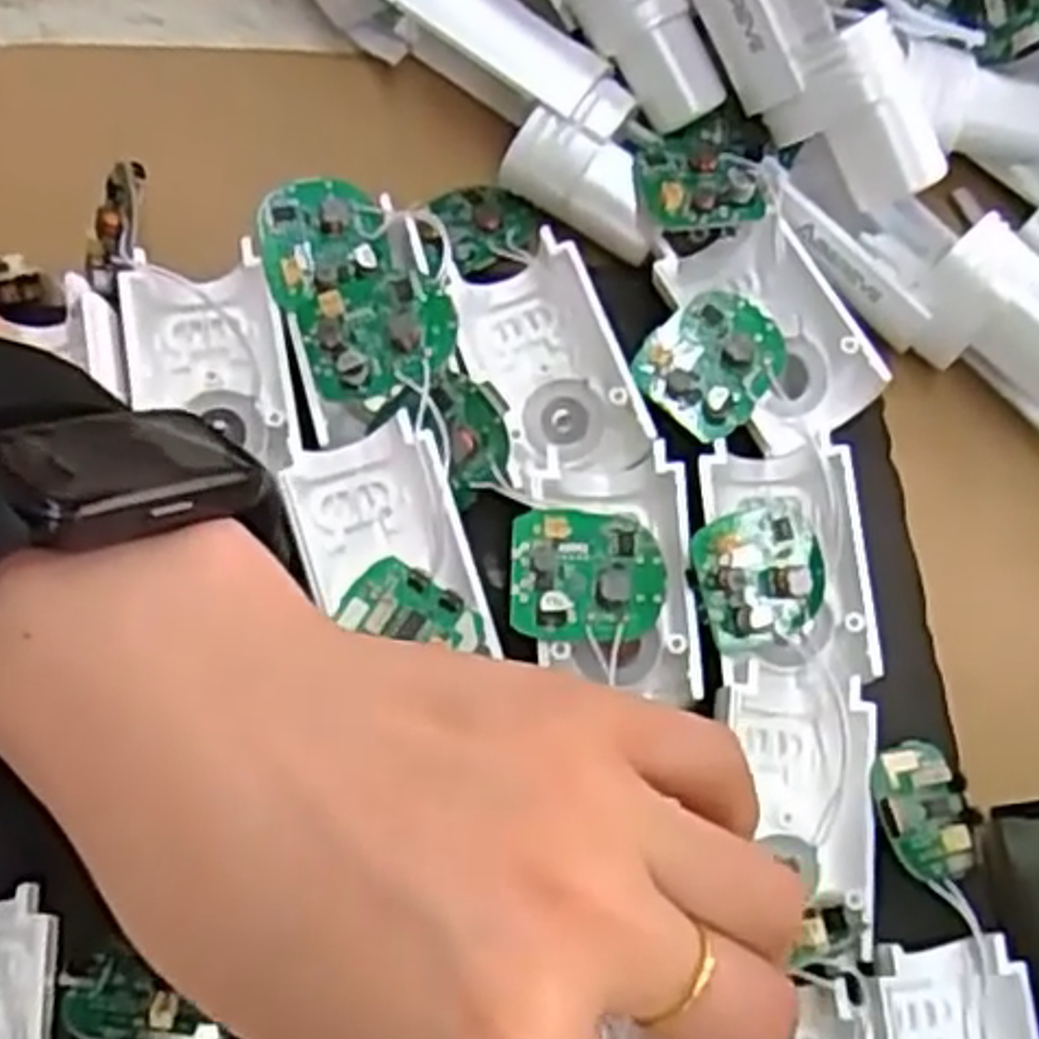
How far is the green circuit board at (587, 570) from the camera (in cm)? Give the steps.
Edge pixels: (508, 578), (666, 578)
Physical size ≈ 3.4 cm
Size in pixels = 666 − 508 = 158 px
Focal length ≈ 1300 px
Depth = focal length × physical size ÷ size in pixels = 1300 × 3.4 ÷ 158 = 28.0 cm
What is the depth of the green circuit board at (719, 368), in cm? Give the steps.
Edge pixels: (759, 303), (667, 414)
Physical size ≈ 3.4 cm
Size in pixels = √((759 − 667)² + (414 − 303)²) = 144 px
Depth = focal length × physical size ÷ size in pixels = 1300 × 3.4 ÷ 144 = 30.7 cm
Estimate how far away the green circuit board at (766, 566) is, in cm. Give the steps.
Edge pixels: (758, 498), (758, 651)
Physical size ≈ 3.3 cm
Size in pixels = 651 − 498 = 153 px
Depth = focal length × physical size ÷ size in pixels = 1300 × 3.3 ÷ 153 = 28.0 cm
